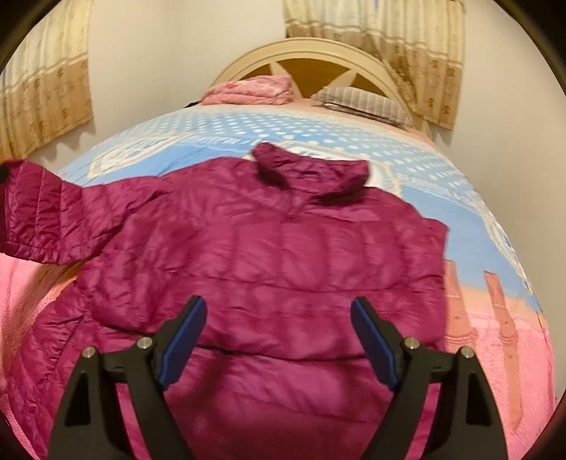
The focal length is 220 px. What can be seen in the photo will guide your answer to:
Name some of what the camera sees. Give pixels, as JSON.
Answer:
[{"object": "lifted sleeve", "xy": [42, 212]}]

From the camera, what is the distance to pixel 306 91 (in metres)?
1.336

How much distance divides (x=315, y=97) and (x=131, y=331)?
1.396m

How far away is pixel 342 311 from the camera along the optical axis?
155 millimetres

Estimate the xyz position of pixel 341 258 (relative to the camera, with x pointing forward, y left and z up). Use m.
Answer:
(0.198, -0.060, -0.016)

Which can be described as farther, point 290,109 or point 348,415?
point 290,109

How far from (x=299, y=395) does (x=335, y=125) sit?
87.6cm

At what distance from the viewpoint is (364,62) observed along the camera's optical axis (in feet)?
3.426

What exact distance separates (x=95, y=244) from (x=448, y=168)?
38.31 inches

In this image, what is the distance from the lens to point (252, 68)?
1313mm

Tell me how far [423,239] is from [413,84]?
5.179 feet

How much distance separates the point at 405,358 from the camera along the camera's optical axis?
0.206 ft

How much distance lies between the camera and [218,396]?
11.0cm

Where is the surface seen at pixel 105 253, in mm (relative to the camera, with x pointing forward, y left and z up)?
(166, 168, -12)

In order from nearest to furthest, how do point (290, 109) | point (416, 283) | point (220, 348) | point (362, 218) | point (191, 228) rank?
point (220, 348) < point (416, 283) < point (191, 228) < point (362, 218) < point (290, 109)

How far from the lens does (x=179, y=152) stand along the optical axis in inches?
18.10

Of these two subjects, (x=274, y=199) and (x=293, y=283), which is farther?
(x=274, y=199)

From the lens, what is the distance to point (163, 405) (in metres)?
0.042
